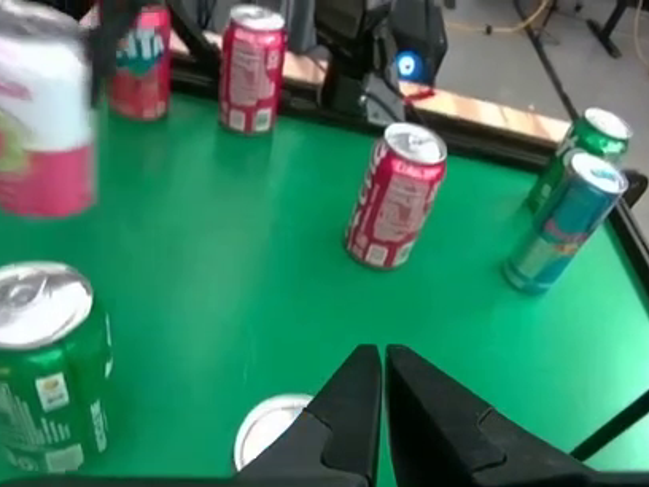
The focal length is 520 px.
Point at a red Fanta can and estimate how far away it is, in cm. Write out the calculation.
Pixel: (255, 32)
Edge pixels: (221, 67), (281, 71)
Size in the image = √((281 - 221)² + (71 - 67)²) = 60 px
Actual size ≈ 6.3 cm
Distance = focal length · actual size / size in the image = 520 · 6.3 / 60 = 54.6 cm
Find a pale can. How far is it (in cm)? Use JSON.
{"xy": [21, 58], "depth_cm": 26.7}
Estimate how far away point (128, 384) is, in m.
0.357
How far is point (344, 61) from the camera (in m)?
0.605
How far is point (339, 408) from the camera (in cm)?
7.6
